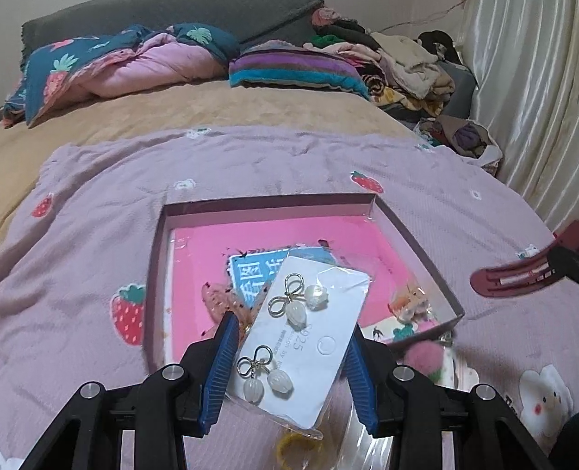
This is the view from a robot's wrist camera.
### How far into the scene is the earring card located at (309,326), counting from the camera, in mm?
The earring card located at (309,326) sits about 106 millimetres away.

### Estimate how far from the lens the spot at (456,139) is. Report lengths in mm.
Roughly 1364 millimetres from the viewpoint.

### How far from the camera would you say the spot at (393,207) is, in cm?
Around 43.9 centimetres.

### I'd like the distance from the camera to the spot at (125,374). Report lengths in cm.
20.0 centimetres.

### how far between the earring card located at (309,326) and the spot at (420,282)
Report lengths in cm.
Straight line: 26.3 centimetres.

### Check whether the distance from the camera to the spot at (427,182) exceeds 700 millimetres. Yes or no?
No.

